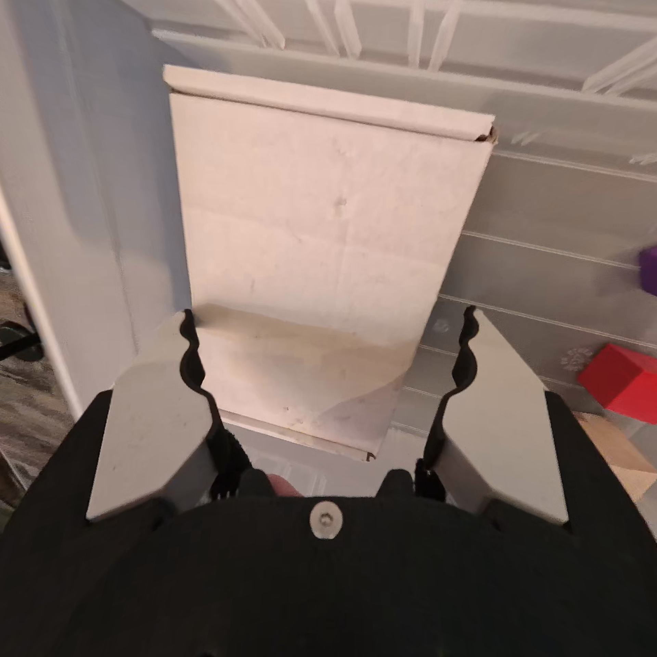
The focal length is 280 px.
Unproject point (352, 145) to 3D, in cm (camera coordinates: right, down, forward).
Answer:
(0.8, -5.8, 8.8)

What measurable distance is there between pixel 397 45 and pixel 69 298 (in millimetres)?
279

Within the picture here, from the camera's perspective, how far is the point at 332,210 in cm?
9.8

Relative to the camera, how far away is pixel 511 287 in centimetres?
14.7

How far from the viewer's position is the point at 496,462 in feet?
0.203

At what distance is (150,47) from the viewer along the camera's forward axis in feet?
0.429

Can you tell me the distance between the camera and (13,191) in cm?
19.0

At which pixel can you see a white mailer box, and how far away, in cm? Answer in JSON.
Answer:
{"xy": [320, 248], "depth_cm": 10.5}

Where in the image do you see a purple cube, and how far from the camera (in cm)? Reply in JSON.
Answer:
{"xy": [648, 270], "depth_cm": 11.9}

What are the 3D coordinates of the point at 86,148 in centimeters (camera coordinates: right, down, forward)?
(-14.5, -10.8, 16.5)

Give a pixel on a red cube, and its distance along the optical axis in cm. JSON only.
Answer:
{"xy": [618, 384], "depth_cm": 13.2}

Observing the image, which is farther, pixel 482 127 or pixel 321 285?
pixel 321 285

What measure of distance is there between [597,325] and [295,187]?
16.7 cm

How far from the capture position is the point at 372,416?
136mm

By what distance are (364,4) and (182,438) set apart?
0.118 meters

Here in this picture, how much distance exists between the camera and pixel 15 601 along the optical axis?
43 mm

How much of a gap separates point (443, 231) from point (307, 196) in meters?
0.048

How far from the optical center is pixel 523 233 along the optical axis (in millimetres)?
134

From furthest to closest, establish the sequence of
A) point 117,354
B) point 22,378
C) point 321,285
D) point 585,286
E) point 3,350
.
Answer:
point 22,378 > point 3,350 > point 117,354 > point 585,286 > point 321,285

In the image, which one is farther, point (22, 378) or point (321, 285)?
point (22, 378)
